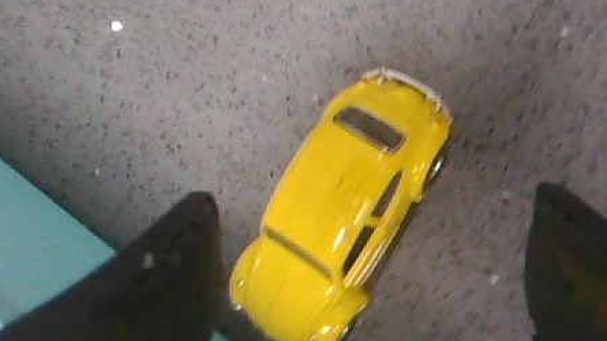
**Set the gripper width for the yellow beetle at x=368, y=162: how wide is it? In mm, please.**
Approximately 48 mm.

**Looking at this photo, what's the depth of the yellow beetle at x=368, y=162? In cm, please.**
Roughly 22.9 cm.

